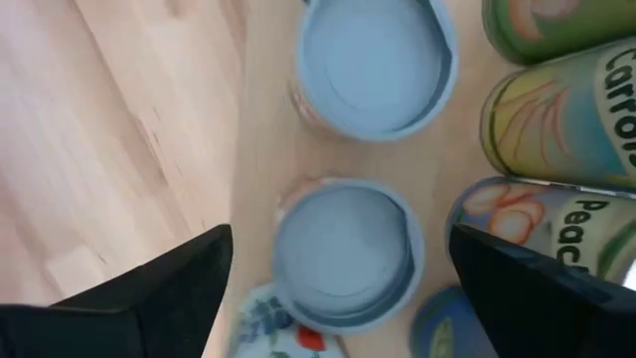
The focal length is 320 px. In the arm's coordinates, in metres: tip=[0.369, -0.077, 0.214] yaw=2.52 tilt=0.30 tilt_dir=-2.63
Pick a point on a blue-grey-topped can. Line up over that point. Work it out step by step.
Blue-grey-topped can: pixel (342, 253)
Where the gripper would land: (336, 223)
Offset right in the image ≈ 0.002 m
Offset up in the image ≈ -0.012 m
Image right, in the arm's axes = (cos(yaw), sin(yaw)) = (cos(2.52), sin(2.52)) = (-0.813, 0.582)
Image up, in the arm's axes = (-sin(yaw), cos(yaw)) = (-0.582, -0.813)
Move = offset right * image right + offset up * image up = 0.002 * (-0.813, 0.582) + (-0.012) * (-0.582, -0.813) = (0.005, 0.011) m
New position = tip + move = (0.369, -0.077) + (0.005, 0.011) = (0.374, -0.066) m
Length of the move = sqrt(0.005^2 + 0.011^2) = 0.012 m
Lined up to begin with (within 0.02 m)? 0.012 < 0.02, so yes
